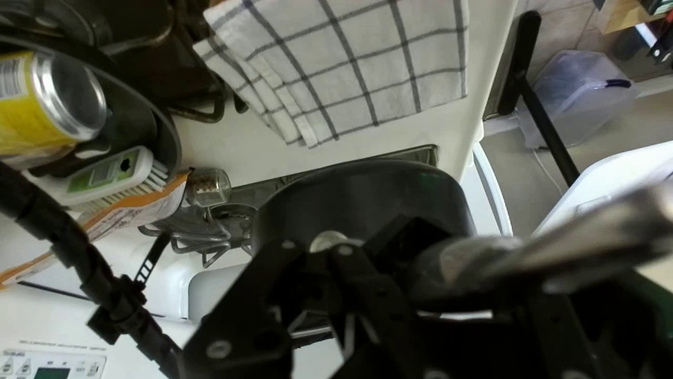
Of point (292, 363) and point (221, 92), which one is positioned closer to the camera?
point (292, 363)

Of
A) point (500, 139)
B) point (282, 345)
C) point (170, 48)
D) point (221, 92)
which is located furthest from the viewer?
point (500, 139)

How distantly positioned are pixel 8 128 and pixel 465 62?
0.288 m

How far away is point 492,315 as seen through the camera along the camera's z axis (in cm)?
9.1

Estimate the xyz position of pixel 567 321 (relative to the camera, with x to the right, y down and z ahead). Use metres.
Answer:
(0.049, 0.028, 0.082)

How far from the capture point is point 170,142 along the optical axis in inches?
12.21

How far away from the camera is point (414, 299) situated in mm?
94

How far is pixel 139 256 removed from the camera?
1.996 ft

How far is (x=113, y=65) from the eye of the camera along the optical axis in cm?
24.5

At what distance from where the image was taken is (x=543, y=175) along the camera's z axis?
1954 millimetres

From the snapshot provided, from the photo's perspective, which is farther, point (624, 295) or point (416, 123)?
point (416, 123)

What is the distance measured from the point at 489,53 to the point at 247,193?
35.9cm

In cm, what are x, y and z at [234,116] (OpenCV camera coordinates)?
(-10.9, -7.8, 40.4)

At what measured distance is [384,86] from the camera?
295 millimetres

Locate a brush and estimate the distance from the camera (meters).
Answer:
[105, 179], 0.318 meters

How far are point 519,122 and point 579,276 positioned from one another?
84.09 inches

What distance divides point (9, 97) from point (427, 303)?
0.238m

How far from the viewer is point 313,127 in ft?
1.052
